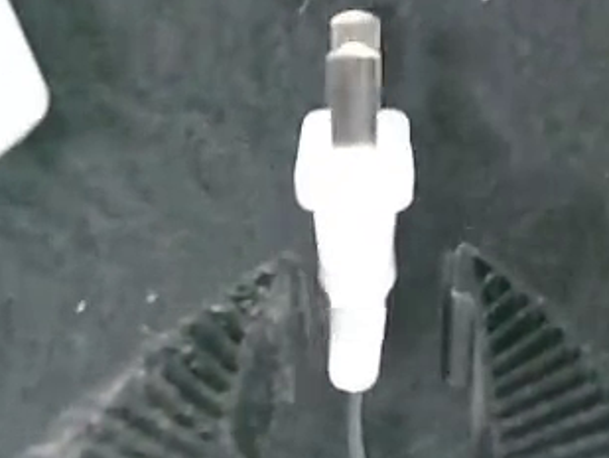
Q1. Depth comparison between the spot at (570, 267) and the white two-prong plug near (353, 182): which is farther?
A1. That would be the spot at (570, 267).

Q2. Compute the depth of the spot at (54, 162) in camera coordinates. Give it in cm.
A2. The depth is 13.5 cm.

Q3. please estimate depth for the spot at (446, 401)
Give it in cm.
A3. About 14.9 cm from the camera.

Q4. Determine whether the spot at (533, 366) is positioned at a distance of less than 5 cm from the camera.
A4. no

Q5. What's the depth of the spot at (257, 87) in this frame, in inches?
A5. 5.0 in, roughly.

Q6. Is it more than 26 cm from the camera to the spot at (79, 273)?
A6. no

